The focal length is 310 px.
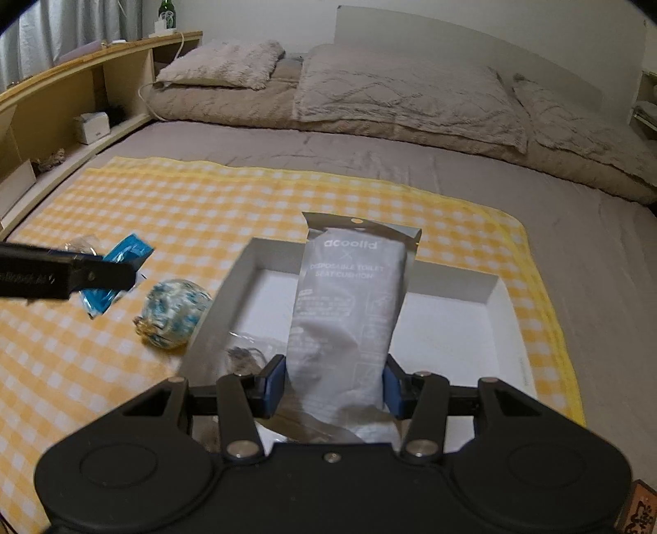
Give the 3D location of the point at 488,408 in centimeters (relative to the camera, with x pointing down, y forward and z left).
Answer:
(3.3, 6.9, -4.0)

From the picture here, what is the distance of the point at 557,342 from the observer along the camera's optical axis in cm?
33.4

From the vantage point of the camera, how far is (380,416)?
0.390ft

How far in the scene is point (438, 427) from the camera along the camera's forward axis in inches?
2.47

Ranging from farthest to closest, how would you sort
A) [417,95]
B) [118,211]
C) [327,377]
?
[417,95] > [118,211] > [327,377]

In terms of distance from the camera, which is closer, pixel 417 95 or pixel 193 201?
pixel 193 201

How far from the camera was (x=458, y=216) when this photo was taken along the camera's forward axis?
516 millimetres

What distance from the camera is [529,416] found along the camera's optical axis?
6.7 cm

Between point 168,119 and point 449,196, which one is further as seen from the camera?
point 168,119

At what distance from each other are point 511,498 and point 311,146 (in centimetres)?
76.8

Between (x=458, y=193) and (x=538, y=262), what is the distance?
22.4 centimetres

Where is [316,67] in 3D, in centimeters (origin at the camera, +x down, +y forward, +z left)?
(-67.8, 77.1, 5.8)

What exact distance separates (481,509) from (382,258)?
0.384ft

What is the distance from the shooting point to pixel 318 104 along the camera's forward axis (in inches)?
29.08

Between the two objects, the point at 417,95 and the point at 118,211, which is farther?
the point at 417,95

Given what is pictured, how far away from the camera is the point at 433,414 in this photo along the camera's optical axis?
69 millimetres

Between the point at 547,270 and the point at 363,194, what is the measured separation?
36.1 centimetres

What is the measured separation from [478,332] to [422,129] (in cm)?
64.2

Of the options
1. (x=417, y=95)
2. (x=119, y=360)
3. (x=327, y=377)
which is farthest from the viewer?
(x=417, y=95)

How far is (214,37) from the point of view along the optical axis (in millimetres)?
873

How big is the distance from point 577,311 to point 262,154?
71.1 centimetres

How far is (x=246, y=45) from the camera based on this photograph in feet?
2.415

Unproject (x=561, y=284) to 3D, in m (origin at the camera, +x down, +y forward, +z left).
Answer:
(-0.002, 0.417, -0.385)
